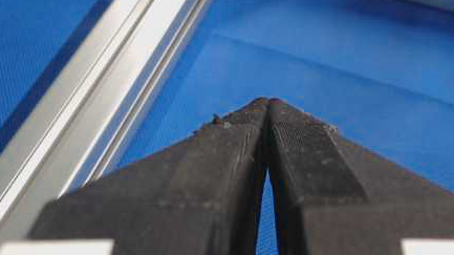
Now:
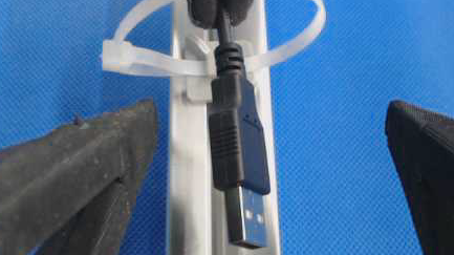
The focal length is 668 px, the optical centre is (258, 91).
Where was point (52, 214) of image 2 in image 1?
on the gripper
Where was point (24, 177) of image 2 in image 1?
on the gripper
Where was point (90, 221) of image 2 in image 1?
on the gripper
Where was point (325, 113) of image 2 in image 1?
out of view
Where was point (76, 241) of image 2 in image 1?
on the gripper
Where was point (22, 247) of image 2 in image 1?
on the gripper
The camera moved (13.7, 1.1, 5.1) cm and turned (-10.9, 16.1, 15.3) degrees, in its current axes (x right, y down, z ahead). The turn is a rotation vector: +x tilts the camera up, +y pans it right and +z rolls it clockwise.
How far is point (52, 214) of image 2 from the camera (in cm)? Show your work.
In image 1: it moves with the camera, so can't triangulate
Estimated depth: about 9.7 cm
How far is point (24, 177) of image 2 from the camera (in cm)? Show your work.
In image 1: it moves with the camera, so can't triangulate
Estimated depth: about 9.2 cm
